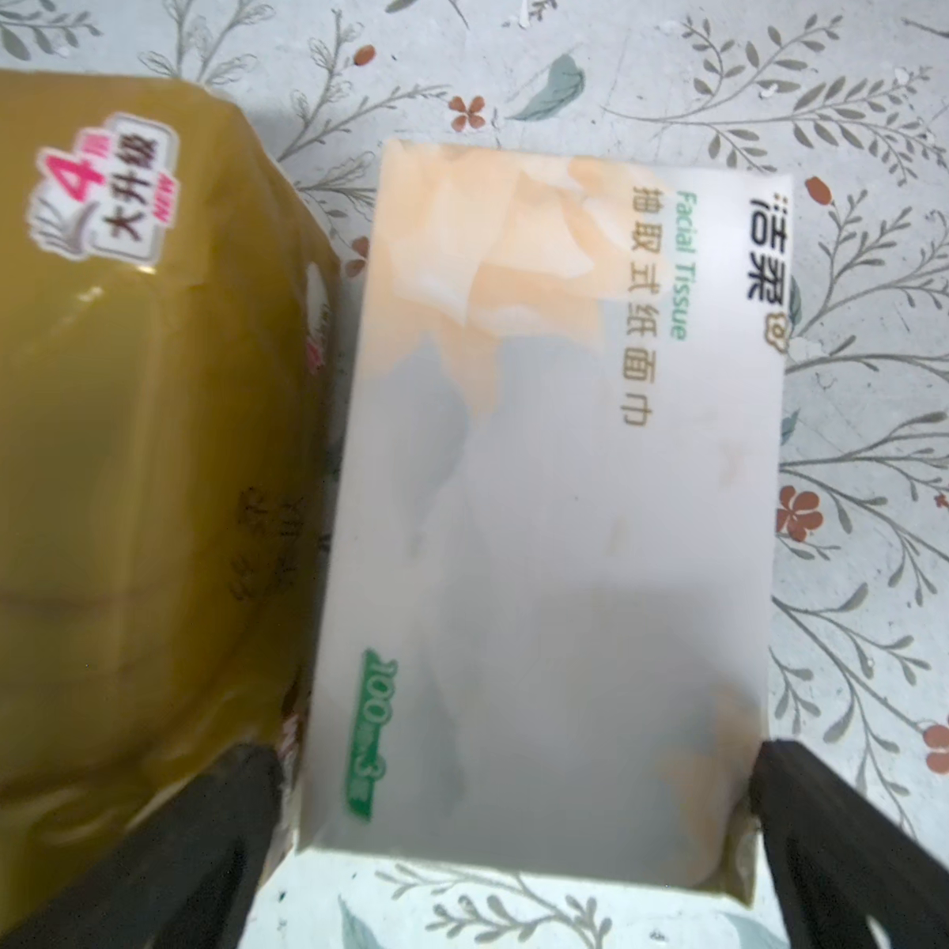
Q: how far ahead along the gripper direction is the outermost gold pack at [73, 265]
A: 0.027 m.
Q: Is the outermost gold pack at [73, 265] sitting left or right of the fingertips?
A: Left.
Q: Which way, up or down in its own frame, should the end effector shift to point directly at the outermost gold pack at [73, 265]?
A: Up.
